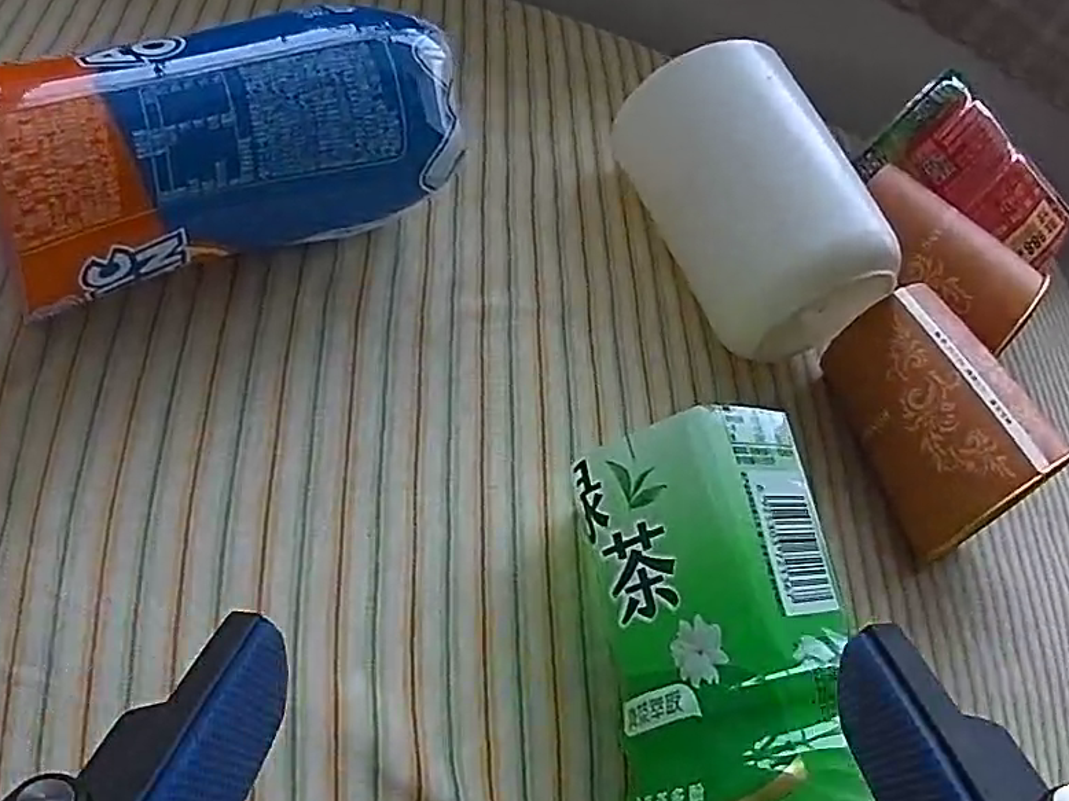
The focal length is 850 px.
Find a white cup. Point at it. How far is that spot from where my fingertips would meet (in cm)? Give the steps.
Where the fingertips would meet: at (551, 629), depth: about 13.1 cm
White cup: at (759, 199), depth: about 25.6 cm
Forward = object depth - fingertip depth = 25.6 - 13.1 = 12.5 cm
Right of the fingertips: about 6.5 cm
Down from the fingertips: about -10.0 cm
Distance = sqrt(forward^2 + right^2 + down^2) = sqrt(12.5^2 + 6.5^2 + (-10.0)^2) = 17.3 cm
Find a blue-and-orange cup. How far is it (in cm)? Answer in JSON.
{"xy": [223, 158], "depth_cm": 17.9}
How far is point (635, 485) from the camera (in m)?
0.196
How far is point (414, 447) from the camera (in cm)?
22.3
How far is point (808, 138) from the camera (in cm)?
26.3
